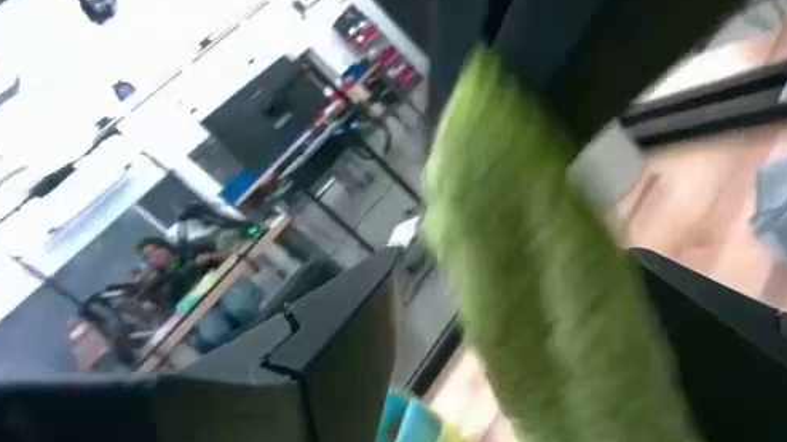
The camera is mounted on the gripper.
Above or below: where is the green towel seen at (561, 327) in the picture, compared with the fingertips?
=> below
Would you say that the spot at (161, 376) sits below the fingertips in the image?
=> yes
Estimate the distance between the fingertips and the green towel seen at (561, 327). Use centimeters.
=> 6.0 cm
